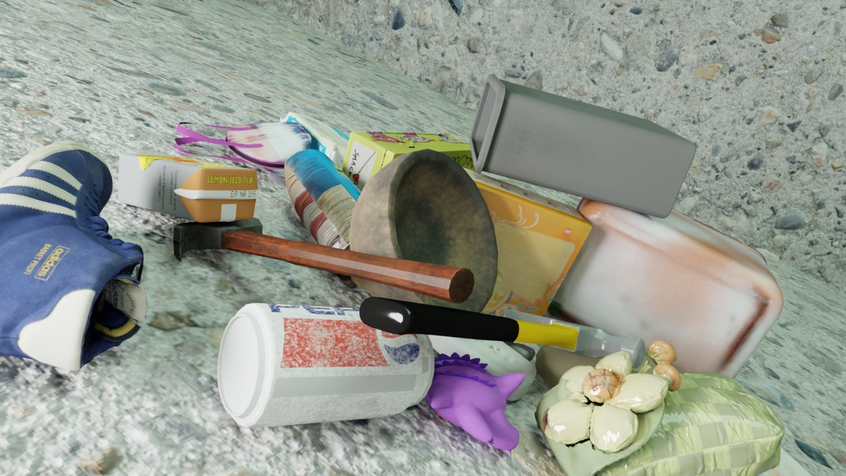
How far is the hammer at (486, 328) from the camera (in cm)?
48.8
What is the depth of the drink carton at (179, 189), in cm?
58.3
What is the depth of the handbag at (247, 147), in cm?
82.6
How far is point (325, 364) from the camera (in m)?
0.384
